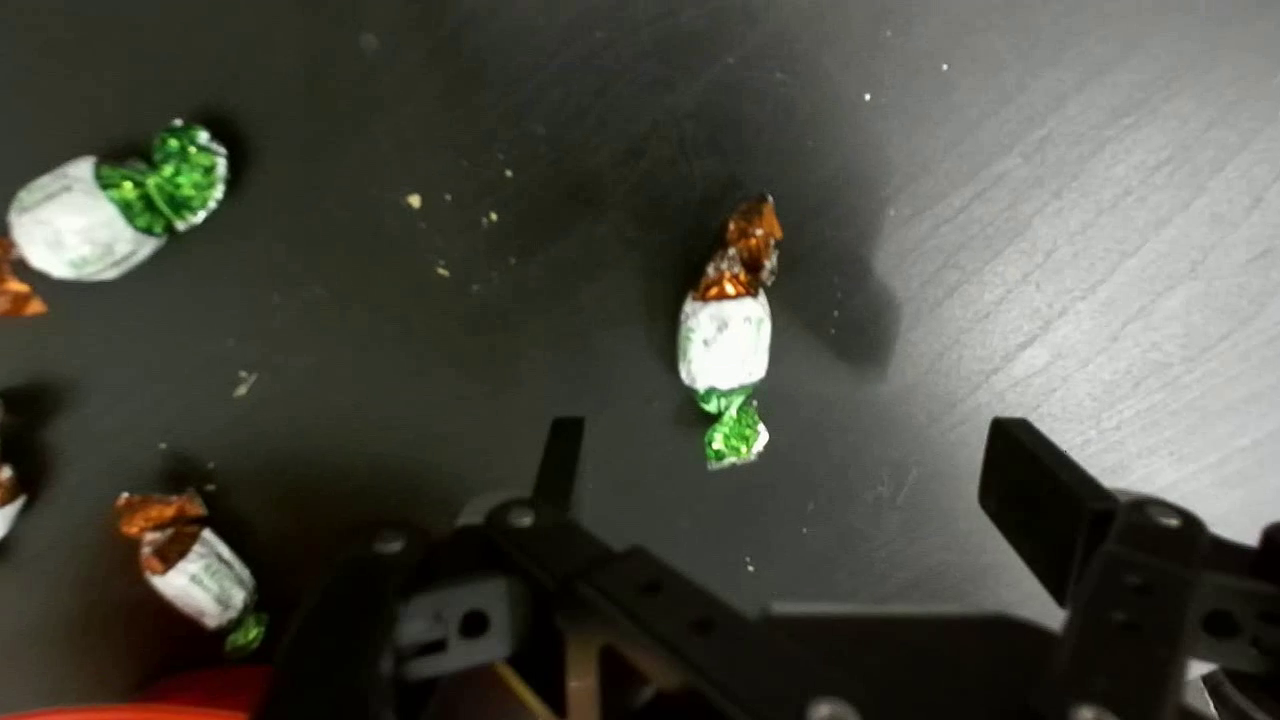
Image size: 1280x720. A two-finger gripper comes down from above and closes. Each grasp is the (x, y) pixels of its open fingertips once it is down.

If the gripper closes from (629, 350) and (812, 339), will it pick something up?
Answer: Yes

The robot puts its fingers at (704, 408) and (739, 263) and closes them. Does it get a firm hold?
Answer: No

